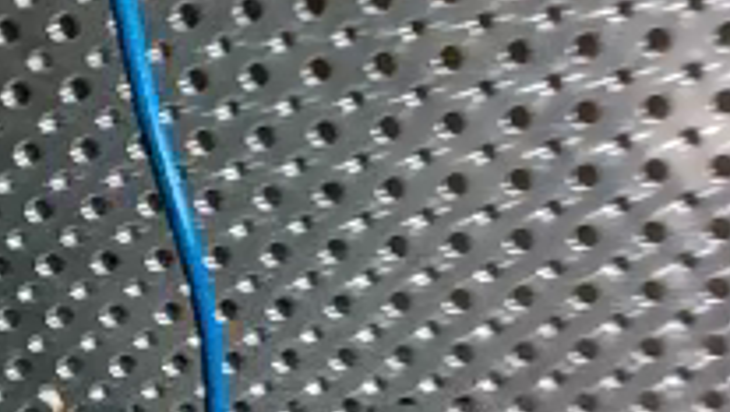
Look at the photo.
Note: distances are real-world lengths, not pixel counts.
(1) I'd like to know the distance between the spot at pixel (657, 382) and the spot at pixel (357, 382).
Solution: 3.9 inches.
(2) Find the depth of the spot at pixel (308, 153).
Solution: 13.7 inches.
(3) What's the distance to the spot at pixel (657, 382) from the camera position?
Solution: 14.4 inches.
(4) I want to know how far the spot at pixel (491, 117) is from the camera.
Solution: 13.5 inches.
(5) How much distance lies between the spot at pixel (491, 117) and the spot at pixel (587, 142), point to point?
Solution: 1.2 inches.
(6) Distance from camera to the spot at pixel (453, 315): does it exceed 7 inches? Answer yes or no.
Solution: Yes.
